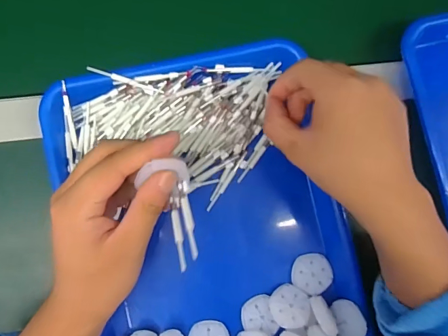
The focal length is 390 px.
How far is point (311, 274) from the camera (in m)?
0.37
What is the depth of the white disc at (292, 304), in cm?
35.8
